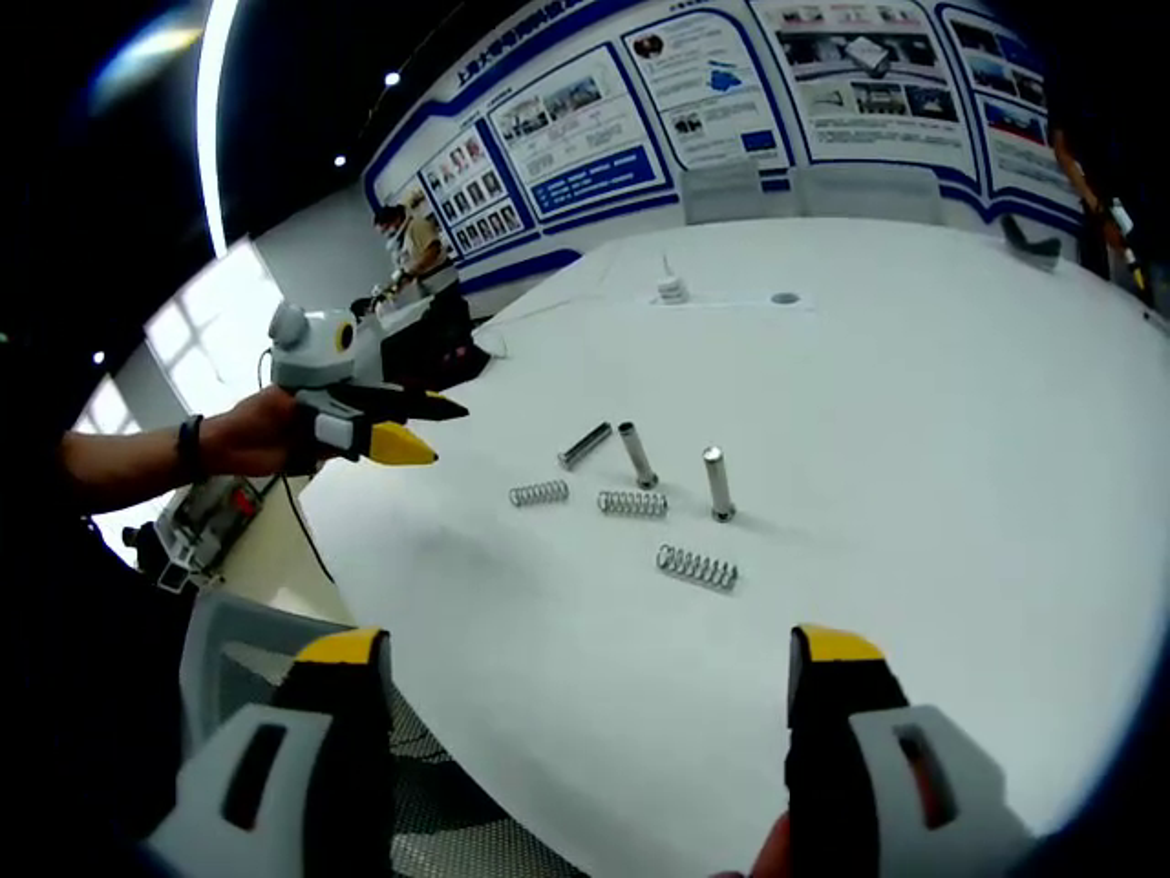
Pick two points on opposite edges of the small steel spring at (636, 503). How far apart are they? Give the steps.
Physical span ~ 5.1 cm
Endpoints: (598, 502), (666, 505)
Apparent span = sqrt((666 - 598)**2 + (505 - 502)**2) = 68 px
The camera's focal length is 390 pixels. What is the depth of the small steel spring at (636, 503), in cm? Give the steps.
Depth = focal length * physical span / apparent span = 390 * 5.1 / 68 = 29.2 cm
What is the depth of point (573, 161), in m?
2.01
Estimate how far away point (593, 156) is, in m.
1.92
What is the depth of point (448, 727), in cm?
19.2
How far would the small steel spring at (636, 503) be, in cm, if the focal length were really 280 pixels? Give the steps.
Depth = focal length * physical span / apparent span = 280 * 5.1 / 68 = 21.0 cm
